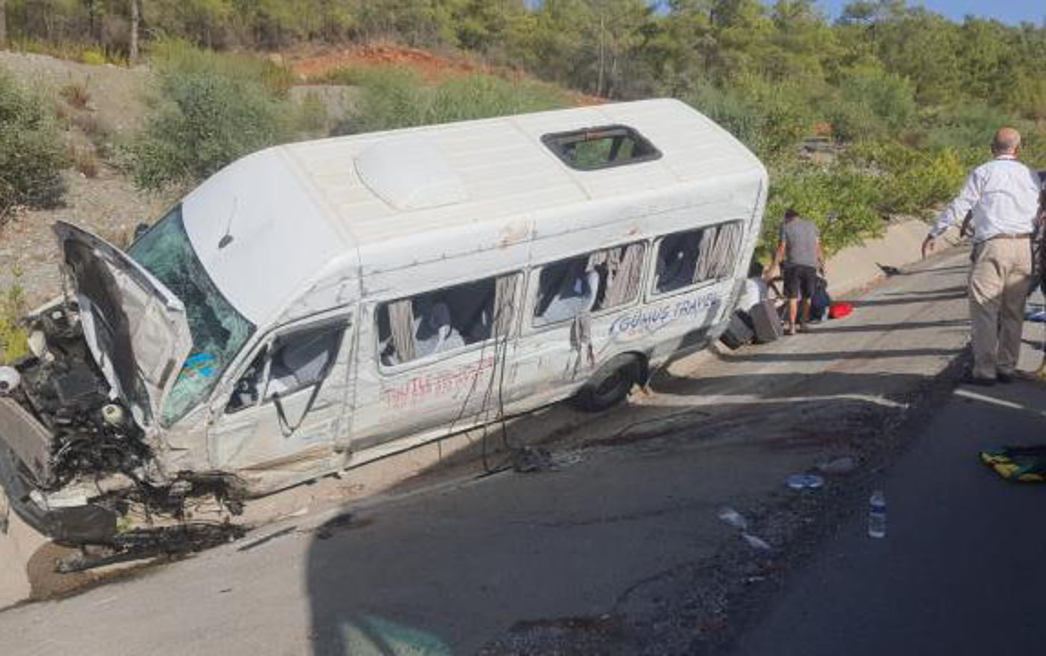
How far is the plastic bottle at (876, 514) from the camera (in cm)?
548.6
